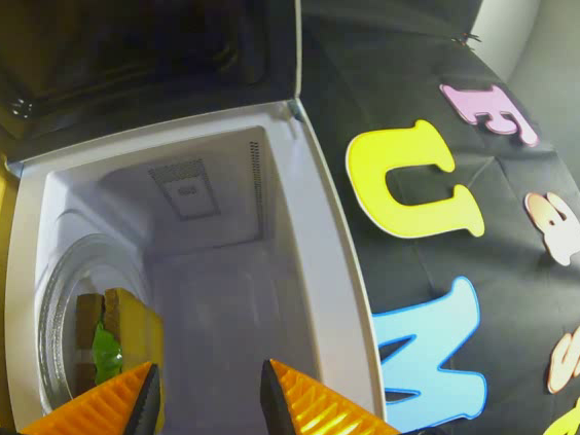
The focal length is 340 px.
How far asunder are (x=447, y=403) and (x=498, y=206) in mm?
534

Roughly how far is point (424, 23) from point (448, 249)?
0.925m

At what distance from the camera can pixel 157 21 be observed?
0.153 m

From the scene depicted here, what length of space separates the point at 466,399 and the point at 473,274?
29.3cm

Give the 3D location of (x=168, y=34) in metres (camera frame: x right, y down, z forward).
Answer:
(-0.064, -0.127, 0.164)

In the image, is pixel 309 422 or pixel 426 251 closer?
pixel 309 422

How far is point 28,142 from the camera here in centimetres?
18.8

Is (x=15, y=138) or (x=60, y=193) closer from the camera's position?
(x=15, y=138)

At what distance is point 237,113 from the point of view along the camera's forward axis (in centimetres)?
22.1

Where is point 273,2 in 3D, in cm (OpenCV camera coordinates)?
(0.0, -12.7, 14.1)

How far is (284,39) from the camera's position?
16.7cm

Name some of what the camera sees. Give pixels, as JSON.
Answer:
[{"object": "glass turntable", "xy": [59, 305]}, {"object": "open microwave", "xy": [205, 262]}, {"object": "food", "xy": [118, 335]}]

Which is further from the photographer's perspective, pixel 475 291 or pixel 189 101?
pixel 475 291

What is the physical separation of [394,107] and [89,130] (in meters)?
0.832

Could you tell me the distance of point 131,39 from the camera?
0.159 m

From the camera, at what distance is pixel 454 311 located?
589 millimetres

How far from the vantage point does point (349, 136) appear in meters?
0.780

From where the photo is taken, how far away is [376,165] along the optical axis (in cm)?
74.5
